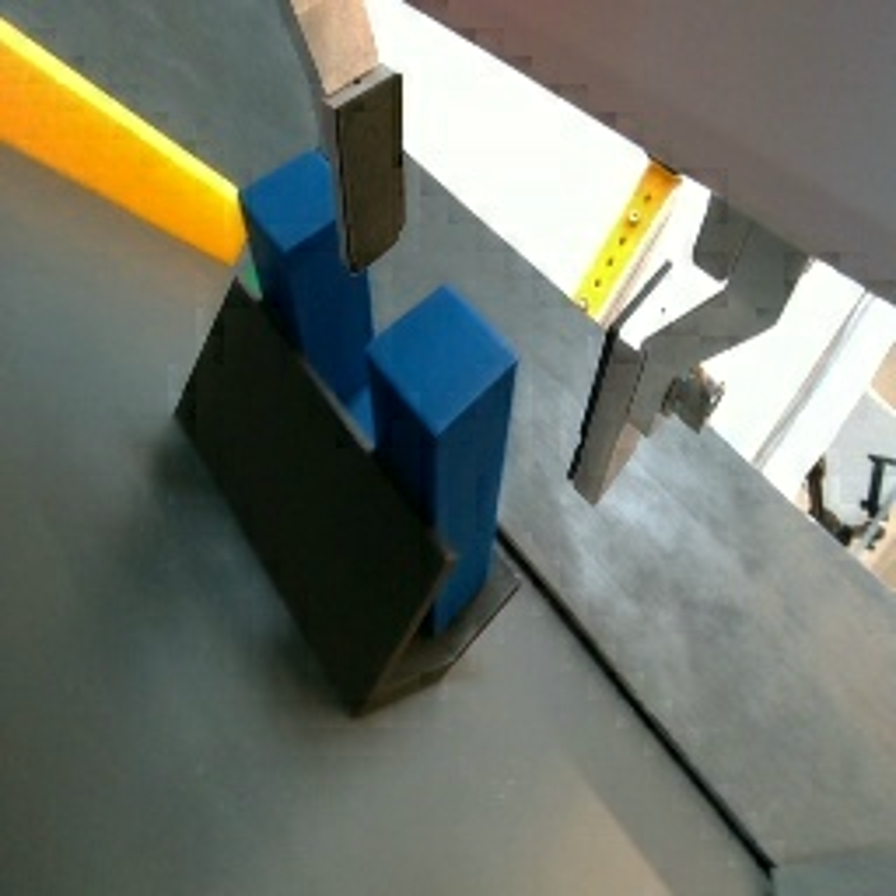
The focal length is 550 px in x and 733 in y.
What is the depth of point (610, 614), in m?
0.37
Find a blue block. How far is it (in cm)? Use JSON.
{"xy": [439, 379], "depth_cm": 14.4}
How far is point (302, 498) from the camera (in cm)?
18.1
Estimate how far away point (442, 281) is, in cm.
51.9
